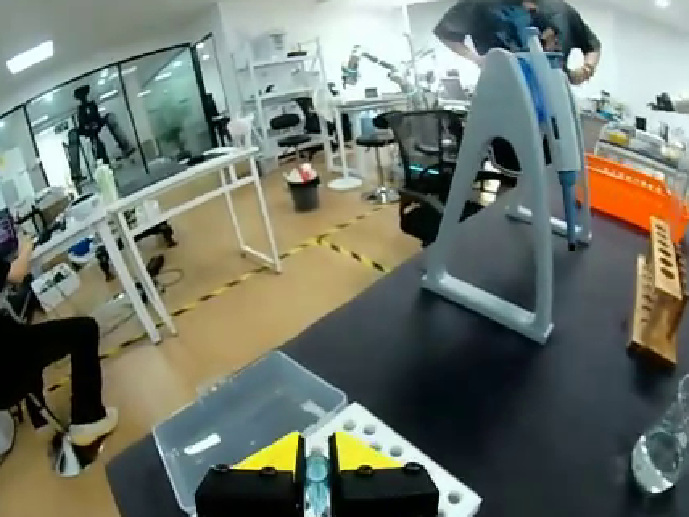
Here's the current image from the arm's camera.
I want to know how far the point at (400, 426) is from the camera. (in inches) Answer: 10 in
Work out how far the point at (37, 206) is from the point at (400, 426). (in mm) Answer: 3967 mm
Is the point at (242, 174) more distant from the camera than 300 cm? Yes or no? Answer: yes
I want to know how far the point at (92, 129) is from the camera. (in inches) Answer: 79 in
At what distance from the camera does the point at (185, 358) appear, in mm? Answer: 1436 mm
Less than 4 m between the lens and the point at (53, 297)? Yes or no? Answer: yes
